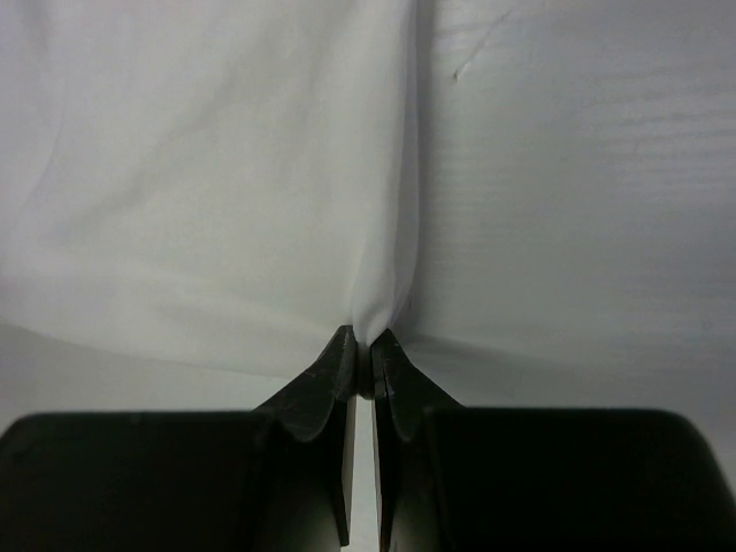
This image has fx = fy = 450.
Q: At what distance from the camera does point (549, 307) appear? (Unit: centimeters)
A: 12.3 centimeters from the camera.
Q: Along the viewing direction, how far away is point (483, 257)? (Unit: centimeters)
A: 12.5 centimeters or so.
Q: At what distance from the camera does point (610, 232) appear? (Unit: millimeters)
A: 112 millimeters.
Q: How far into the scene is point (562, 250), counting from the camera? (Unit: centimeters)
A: Around 11.7 centimeters.
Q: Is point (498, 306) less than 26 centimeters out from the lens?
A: yes
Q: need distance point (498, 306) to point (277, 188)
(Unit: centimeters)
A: approx 7.9 centimeters
